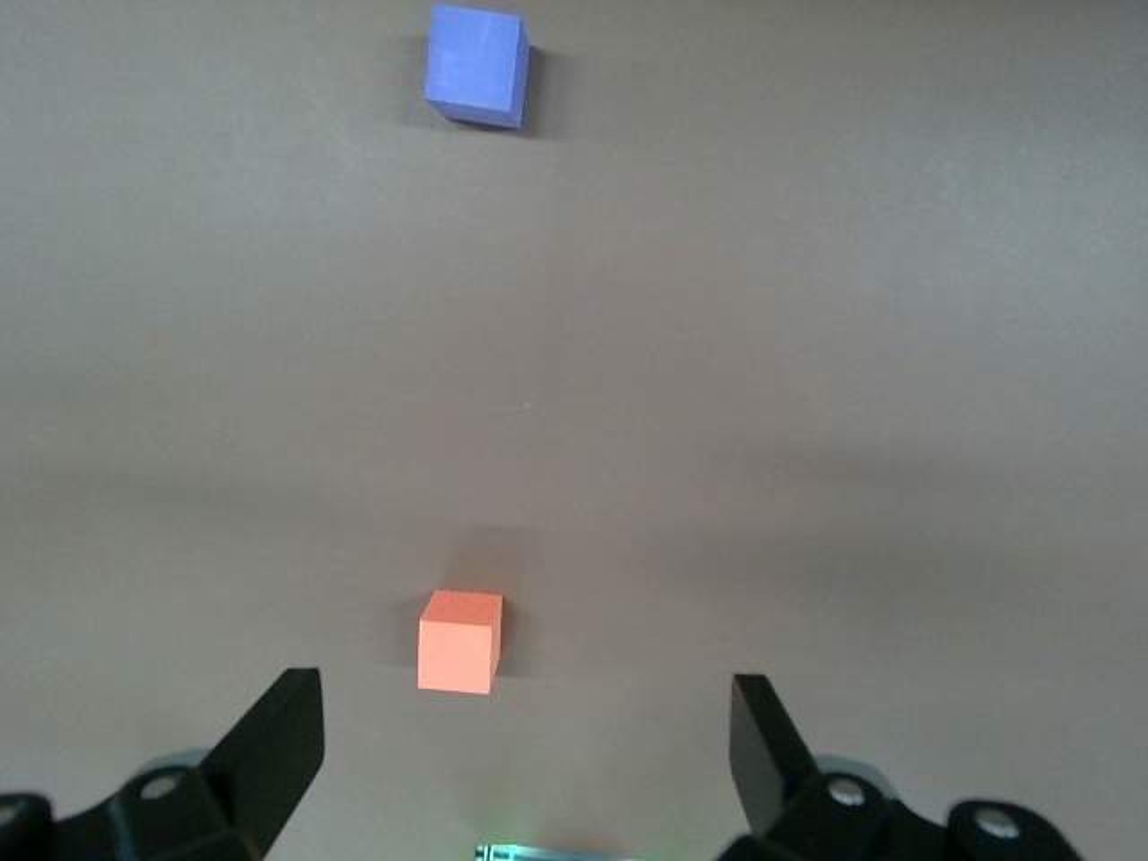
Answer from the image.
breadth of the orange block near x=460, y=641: 6.6 centimeters
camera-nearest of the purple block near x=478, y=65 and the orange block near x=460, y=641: the purple block
